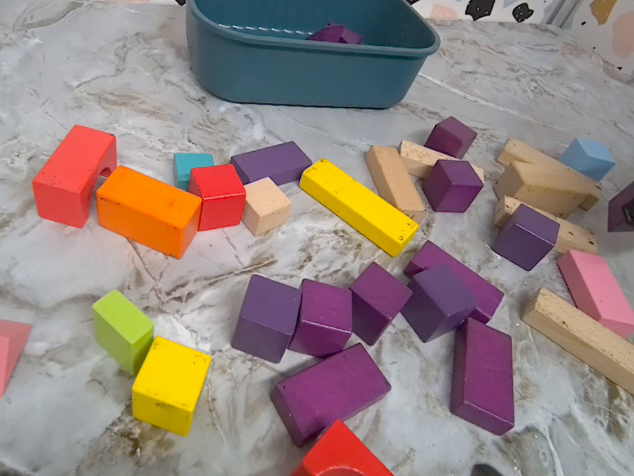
Estimate how far from the lens the spot at [597, 448] is. Answer in centimeters. Roughly is fine.
=> 28
Which sits closer to the camera, the spot at [627, 47] or the spot at [258, 250], in this frame?
=> spot at [258, 250]
Which one is less deep in the scene, the spot at [273, 13] or the spot at [385, 325]?
=> spot at [385, 325]
